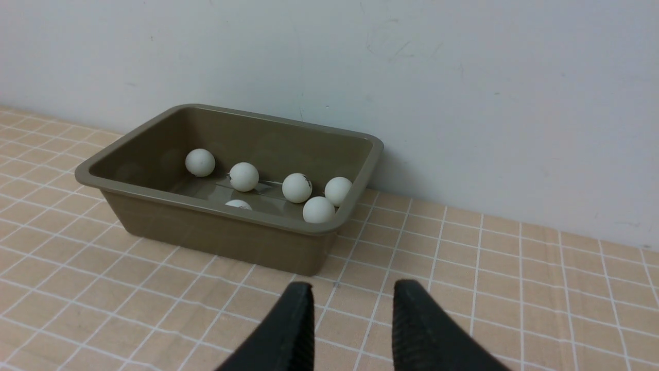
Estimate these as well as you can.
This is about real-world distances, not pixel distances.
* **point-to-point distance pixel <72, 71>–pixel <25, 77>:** 11.7 centimeters
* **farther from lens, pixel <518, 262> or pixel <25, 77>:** Pixel <25, 77>
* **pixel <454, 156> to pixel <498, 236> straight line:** 11.7 centimeters
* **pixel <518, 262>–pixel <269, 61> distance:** 40.8 centimeters
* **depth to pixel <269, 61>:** 63.0 centimeters
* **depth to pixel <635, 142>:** 52.9 centimeters
